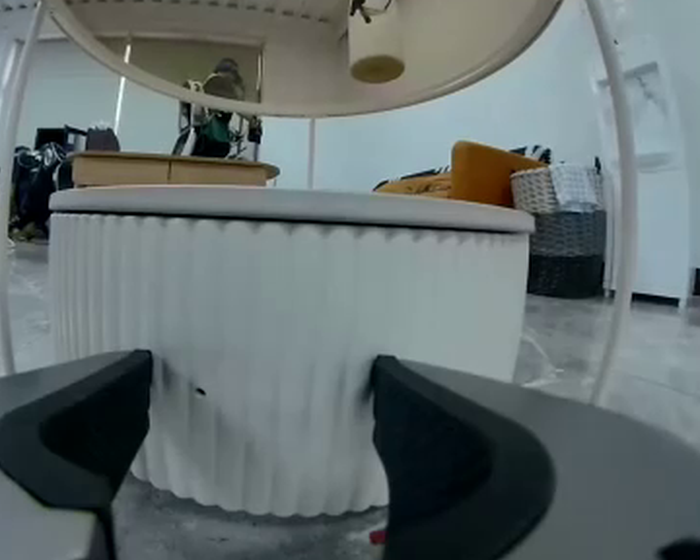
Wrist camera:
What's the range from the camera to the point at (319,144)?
Estimated at 388.1 centimeters.

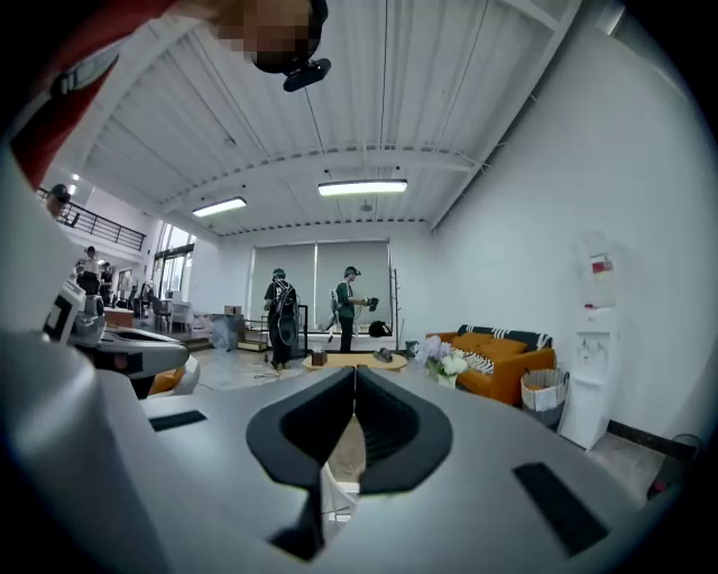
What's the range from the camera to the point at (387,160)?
Estimated at 176.5 centimeters.

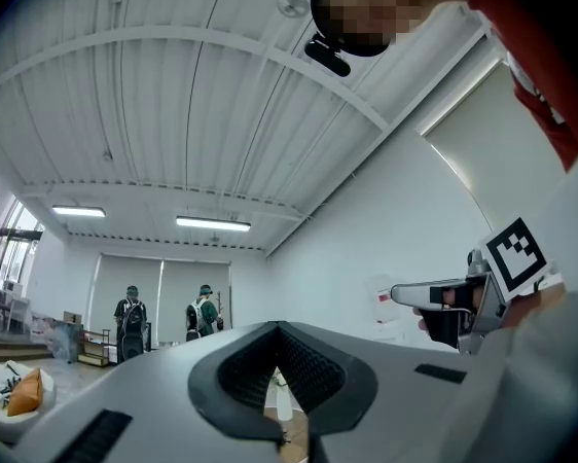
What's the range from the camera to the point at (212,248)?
Estimated at 357.9 centimeters.

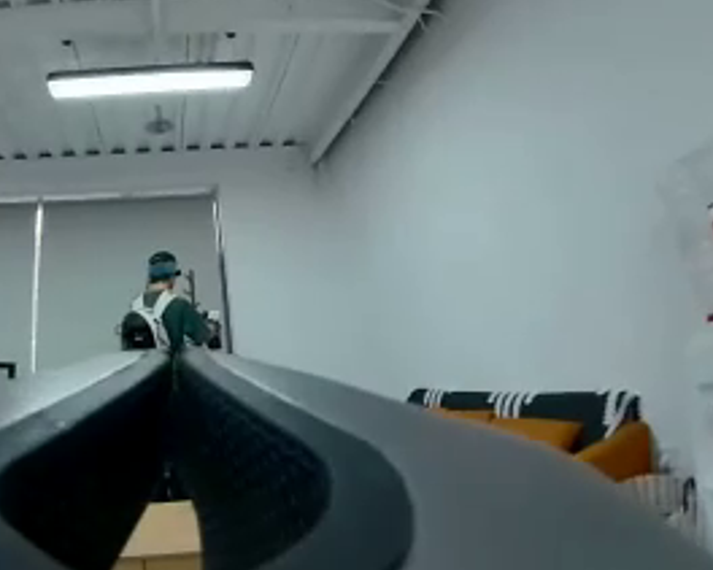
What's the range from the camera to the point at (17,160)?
Estimated at 264.3 centimeters.

